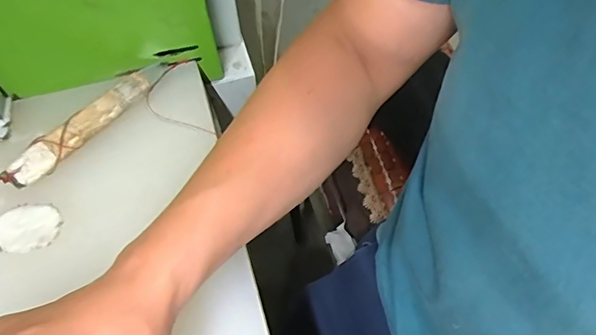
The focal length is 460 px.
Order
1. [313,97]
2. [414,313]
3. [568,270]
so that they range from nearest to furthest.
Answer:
[568,270] < [313,97] < [414,313]

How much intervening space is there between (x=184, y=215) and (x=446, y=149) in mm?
173

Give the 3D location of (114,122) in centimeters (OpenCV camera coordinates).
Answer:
(-16.0, -3.9, 42.3)

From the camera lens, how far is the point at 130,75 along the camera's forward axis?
1.456 feet

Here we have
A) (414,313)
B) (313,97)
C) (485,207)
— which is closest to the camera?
(485,207)

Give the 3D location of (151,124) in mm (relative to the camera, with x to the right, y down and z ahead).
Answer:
(-129, -37, 422)

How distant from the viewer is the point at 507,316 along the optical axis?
0.927ft

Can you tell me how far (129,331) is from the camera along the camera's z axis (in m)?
0.237

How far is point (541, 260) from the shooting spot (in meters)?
0.255

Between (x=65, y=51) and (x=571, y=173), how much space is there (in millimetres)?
461

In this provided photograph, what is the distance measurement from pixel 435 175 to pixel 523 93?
4.15 inches

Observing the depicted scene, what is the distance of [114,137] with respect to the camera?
16.44 inches

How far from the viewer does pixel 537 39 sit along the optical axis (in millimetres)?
218

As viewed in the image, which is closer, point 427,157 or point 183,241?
point 183,241

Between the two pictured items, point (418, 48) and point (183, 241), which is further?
point (418, 48)

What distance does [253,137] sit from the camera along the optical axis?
32.2cm

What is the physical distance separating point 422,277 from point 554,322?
9.9 centimetres

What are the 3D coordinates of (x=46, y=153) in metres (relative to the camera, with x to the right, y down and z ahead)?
(-0.207, -0.010, 0.399)

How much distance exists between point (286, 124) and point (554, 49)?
0.171 meters

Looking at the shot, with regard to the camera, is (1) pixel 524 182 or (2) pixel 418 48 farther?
(2) pixel 418 48

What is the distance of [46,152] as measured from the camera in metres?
0.399

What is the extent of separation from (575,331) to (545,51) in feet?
0.518

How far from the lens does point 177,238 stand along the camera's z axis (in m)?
0.274
